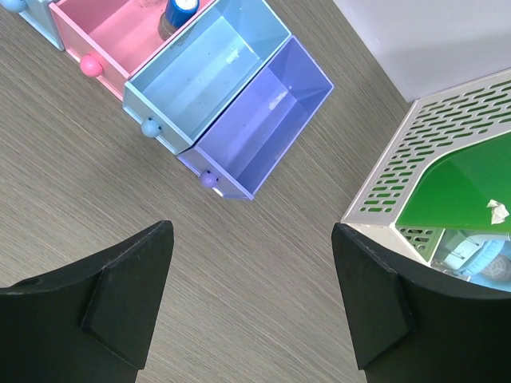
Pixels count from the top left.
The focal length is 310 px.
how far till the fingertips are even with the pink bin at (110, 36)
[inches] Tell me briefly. Still 9.5 inches.
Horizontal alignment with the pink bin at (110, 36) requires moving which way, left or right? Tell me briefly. Easy: left.
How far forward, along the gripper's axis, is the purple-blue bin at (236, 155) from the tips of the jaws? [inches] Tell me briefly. Estimated 7.4 inches.
